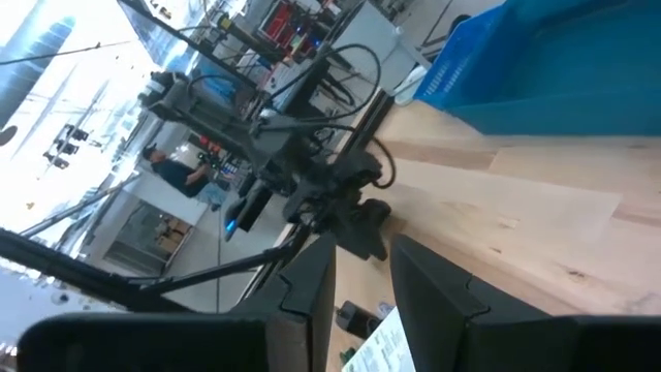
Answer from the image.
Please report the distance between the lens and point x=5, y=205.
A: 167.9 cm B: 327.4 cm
B
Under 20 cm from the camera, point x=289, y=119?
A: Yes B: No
B
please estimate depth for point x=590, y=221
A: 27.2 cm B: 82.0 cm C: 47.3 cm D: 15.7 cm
A
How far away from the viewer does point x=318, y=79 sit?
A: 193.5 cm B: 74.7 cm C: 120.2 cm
C
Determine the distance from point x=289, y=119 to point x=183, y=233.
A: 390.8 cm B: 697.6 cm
A
